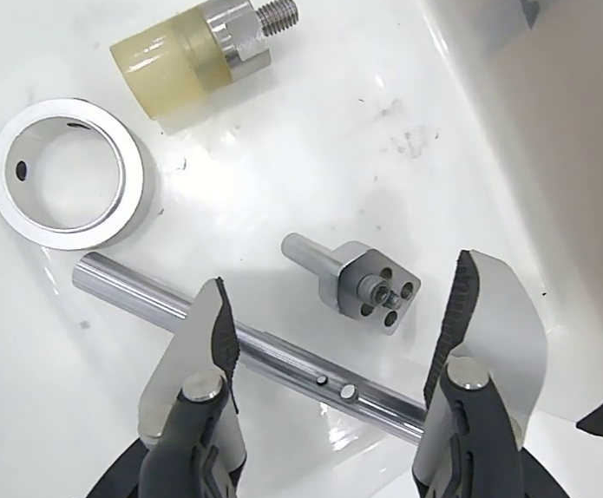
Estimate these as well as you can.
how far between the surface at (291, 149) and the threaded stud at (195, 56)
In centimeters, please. Around 4.5 cm, point to point.
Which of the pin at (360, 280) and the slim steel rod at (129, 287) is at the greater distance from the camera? The slim steel rod is the more distant one.
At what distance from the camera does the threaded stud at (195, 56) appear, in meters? Its depth is about 0.147 m.
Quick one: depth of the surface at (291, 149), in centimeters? Looks like 17.0 cm.
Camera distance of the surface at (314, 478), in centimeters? I'd estimate 17.2 cm.
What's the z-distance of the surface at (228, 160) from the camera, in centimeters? Maybe 16.9 cm.
